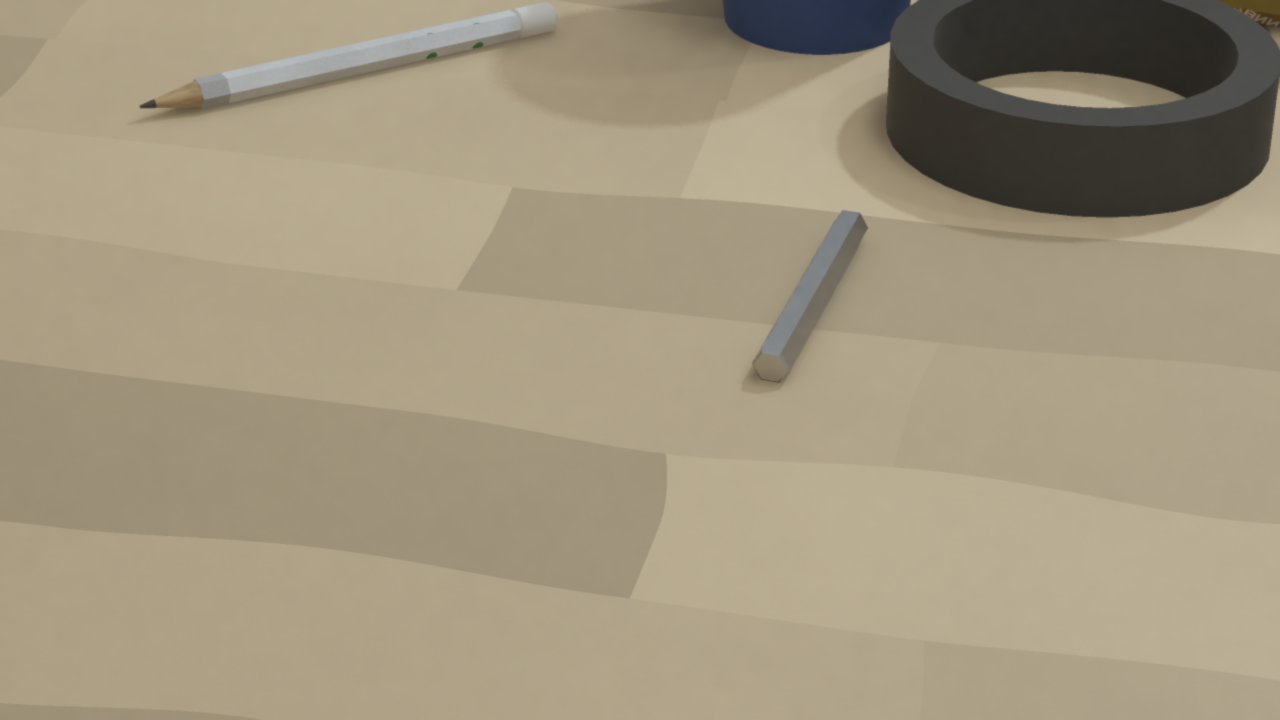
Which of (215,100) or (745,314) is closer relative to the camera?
(745,314)

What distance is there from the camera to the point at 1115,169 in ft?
2.20

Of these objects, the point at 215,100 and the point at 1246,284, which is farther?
the point at 215,100

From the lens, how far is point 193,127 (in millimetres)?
718

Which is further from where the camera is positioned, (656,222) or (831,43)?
(831,43)

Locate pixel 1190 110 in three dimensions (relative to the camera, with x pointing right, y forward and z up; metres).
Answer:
(0.131, 0.674, 0.059)

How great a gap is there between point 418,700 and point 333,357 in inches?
5.02

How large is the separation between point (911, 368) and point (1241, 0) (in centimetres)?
21.8

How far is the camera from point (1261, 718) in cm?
50.5

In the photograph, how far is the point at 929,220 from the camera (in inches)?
26.59

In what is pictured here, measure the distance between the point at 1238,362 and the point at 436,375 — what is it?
0.17 meters

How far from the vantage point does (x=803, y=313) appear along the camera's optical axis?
0.62 meters

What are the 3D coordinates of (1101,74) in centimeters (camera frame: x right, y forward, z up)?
(12.3, 75.1, 7.6)

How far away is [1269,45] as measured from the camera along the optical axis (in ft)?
2.32

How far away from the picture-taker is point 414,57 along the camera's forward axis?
2.467 feet

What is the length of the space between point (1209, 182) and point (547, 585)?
227mm

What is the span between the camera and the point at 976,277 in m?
0.65
